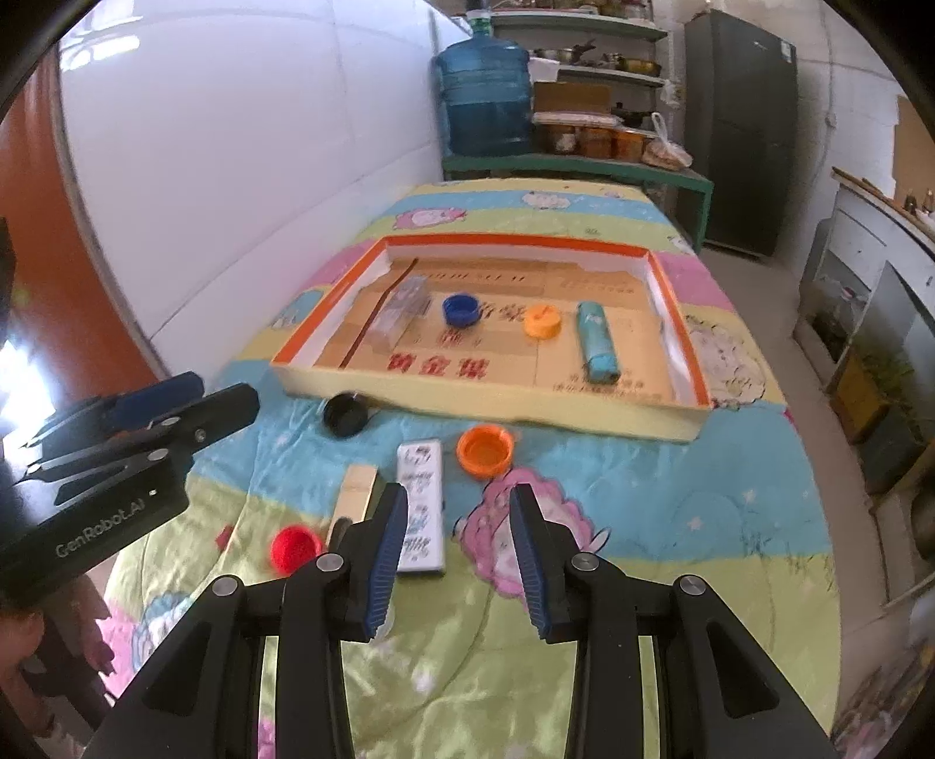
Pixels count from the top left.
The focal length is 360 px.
How broad is the small orange cap at x=485, y=449, in metres? Reply in plain English.
It's about 0.03 metres across.
Can you measure the small orange cap at x=485, y=449 to the teal tube at x=602, y=370, in metres? Reply in plain English.
About 0.10 metres, straight-line.
What's the range from the camera to the teal tube, in metres? Reply in plain English.
0.23 metres, roughly.
